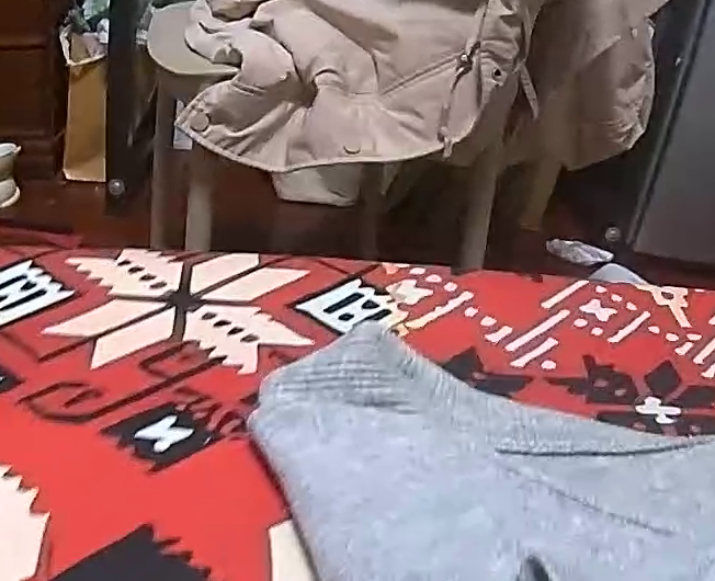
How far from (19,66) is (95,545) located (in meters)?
1.435

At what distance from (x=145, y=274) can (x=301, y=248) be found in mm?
1096

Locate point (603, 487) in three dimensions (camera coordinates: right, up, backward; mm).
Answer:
(69, -54, -217)

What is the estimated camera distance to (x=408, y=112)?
30.91 inches

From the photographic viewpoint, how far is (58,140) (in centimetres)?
151.9

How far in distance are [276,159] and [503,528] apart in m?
0.635

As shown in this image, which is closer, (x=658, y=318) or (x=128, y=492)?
(x=128, y=492)

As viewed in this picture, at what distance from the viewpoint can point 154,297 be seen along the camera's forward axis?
29.7cm

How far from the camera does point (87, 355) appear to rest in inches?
10.34

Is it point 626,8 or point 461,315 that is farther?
point 626,8

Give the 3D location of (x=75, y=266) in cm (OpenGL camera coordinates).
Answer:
(-11.0, 1.2, -30.6)

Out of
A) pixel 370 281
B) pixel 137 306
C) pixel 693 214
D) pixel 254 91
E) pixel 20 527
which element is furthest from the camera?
pixel 693 214

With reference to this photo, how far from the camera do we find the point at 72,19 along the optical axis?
1396 millimetres

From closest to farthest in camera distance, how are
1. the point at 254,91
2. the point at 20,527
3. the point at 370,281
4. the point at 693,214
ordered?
the point at 20,527
the point at 370,281
the point at 254,91
the point at 693,214

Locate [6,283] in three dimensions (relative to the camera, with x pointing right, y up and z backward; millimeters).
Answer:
(-134, 6, -292)

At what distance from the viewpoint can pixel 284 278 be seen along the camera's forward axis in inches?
12.56

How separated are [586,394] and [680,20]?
1.229 metres

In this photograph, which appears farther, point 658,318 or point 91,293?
point 658,318

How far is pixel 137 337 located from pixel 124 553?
9.7 centimetres

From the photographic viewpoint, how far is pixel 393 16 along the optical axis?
79.1cm

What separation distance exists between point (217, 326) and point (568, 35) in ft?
2.213

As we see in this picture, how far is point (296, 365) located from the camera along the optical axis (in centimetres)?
23.6

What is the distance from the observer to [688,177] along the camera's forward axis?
1.411 metres
